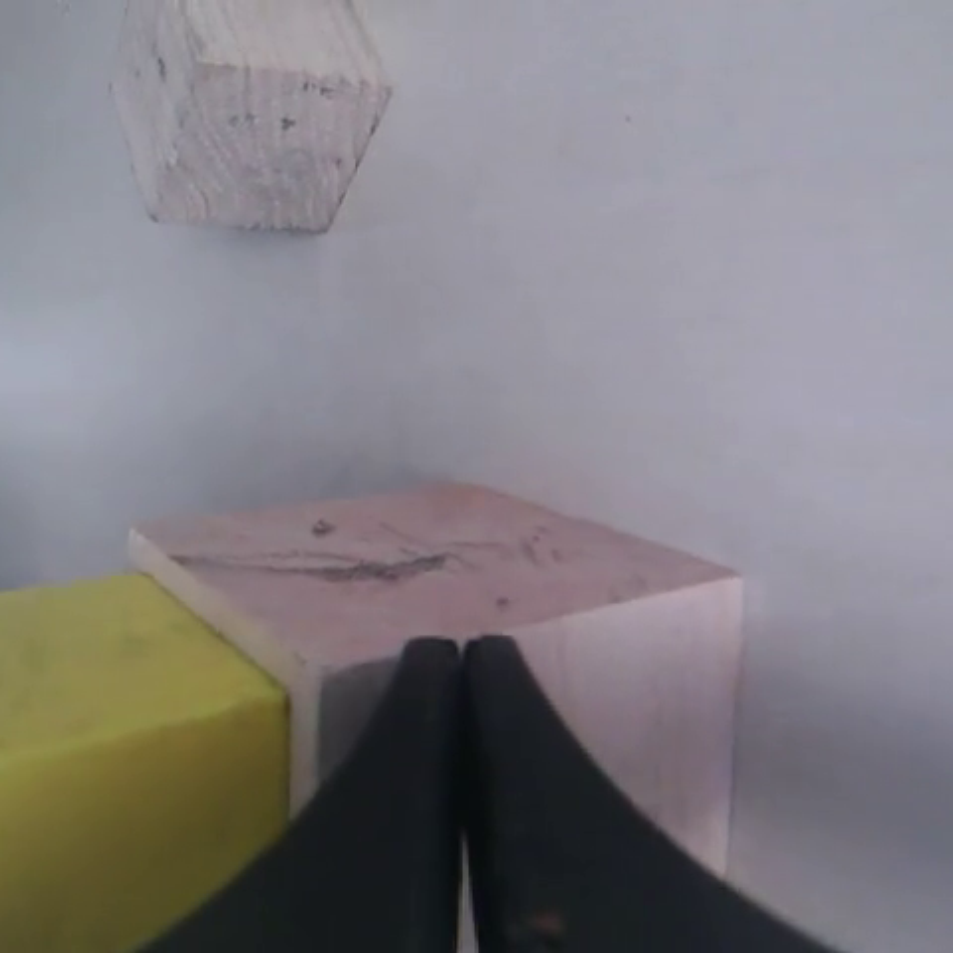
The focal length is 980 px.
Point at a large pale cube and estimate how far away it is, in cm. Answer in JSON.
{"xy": [251, 100], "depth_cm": 23.8}
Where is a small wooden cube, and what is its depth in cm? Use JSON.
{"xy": [622, 620], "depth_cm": 14.6}
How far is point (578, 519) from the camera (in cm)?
19.8
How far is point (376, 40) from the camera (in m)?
0.255
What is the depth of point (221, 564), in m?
0.162
